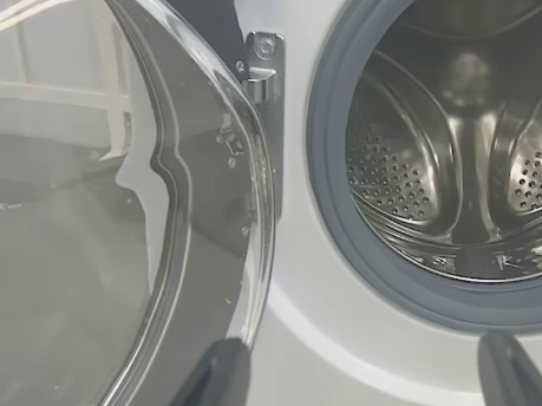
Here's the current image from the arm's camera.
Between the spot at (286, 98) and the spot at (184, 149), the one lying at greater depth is the spot at (286, 98).
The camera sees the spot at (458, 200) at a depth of 77.5 centimetres.
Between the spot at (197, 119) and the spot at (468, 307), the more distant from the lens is the spot at (468, 307).
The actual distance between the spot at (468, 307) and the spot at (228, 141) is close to 30.1 centimetres.
